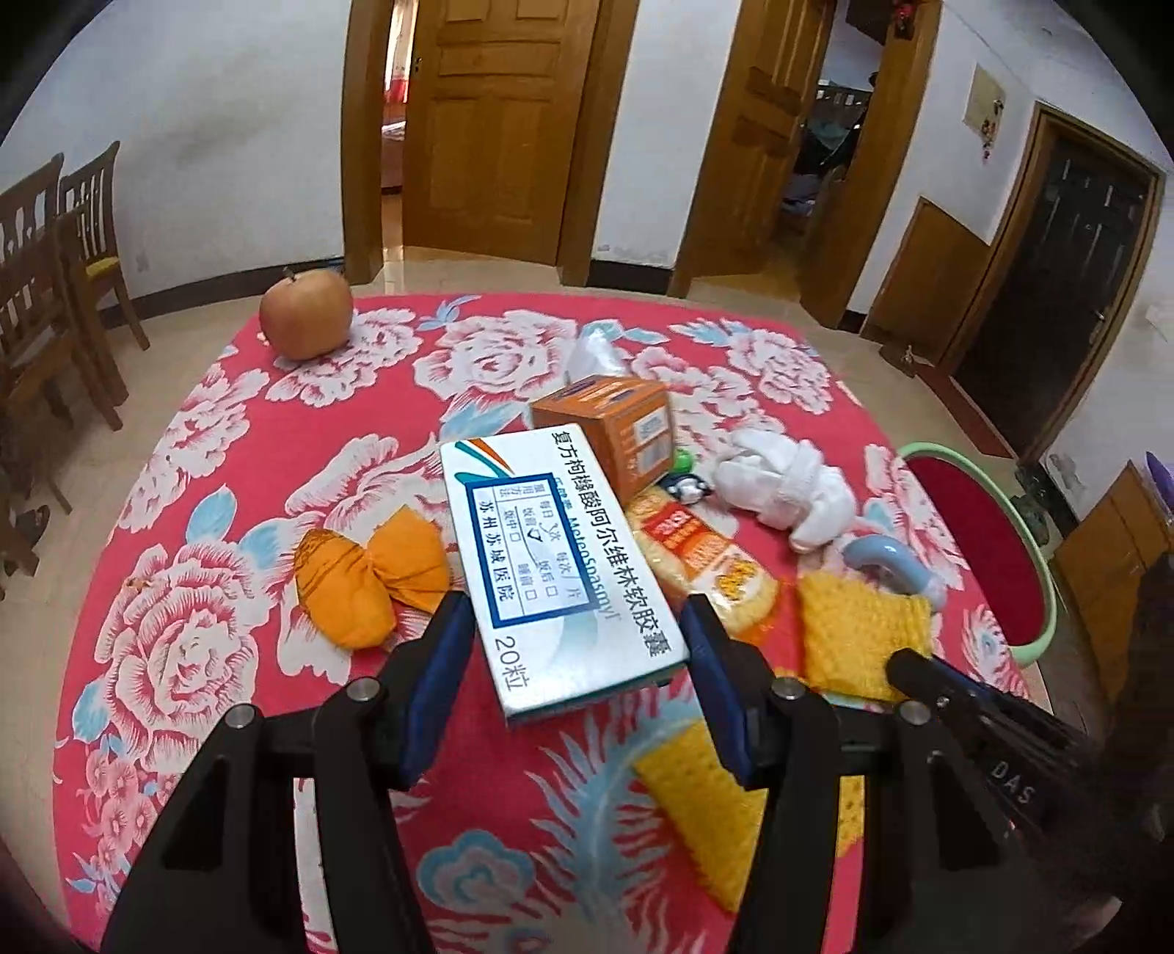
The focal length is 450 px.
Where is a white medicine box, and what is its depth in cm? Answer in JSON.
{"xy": [555, 566], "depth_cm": 11.9}
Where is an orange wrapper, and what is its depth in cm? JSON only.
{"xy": [367, 580], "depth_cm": 15.2}
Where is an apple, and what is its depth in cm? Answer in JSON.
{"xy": [307, 314], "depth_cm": 24.5}
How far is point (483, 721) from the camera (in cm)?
14.5
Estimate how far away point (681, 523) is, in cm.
19.5
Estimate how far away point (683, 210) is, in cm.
151.7
